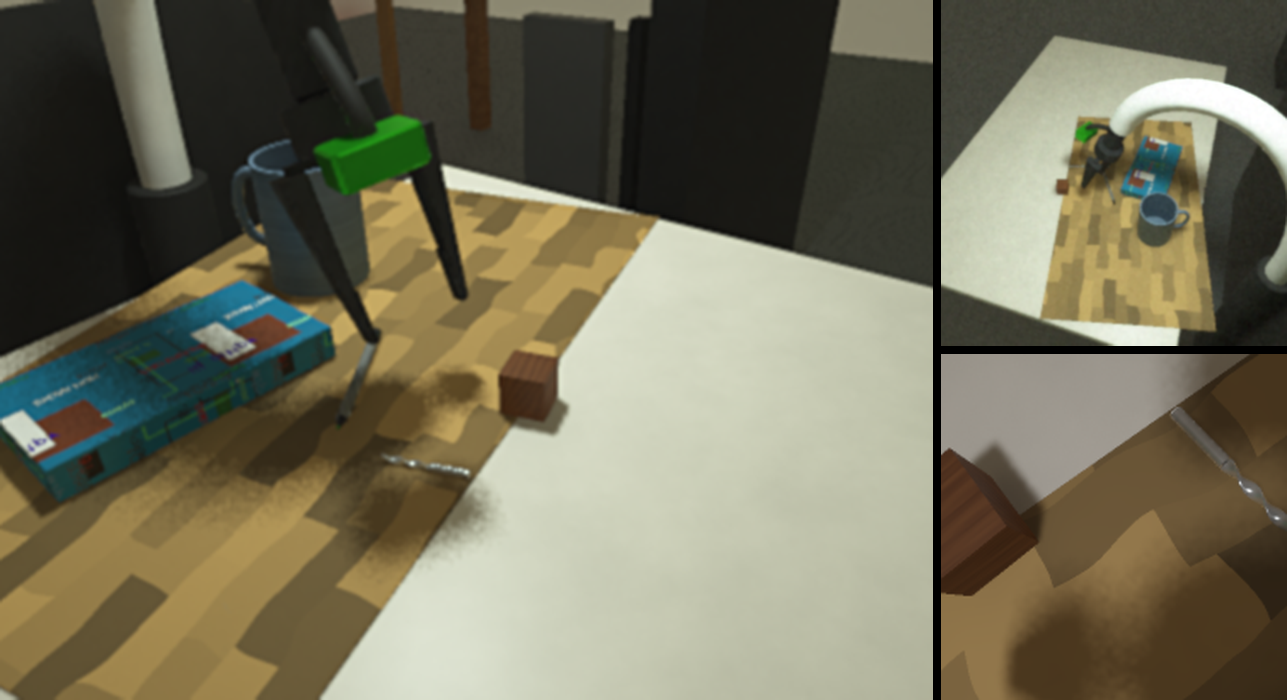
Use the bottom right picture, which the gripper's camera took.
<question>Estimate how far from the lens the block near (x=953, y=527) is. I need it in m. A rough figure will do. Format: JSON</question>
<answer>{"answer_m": 0.15}</answer>
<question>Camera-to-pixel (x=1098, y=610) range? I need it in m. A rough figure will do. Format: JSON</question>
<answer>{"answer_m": 0.17}</answer>
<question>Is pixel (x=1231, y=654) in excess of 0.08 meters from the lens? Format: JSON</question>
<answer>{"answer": true}</answer>
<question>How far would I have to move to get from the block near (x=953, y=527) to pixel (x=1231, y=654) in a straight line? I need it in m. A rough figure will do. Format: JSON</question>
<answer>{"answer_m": 0.10}</answer>
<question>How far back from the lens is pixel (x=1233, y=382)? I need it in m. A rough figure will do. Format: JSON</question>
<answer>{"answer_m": 0.18}</answer>
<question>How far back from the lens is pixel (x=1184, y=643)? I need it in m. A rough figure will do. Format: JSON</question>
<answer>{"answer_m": 0.17}</answer>
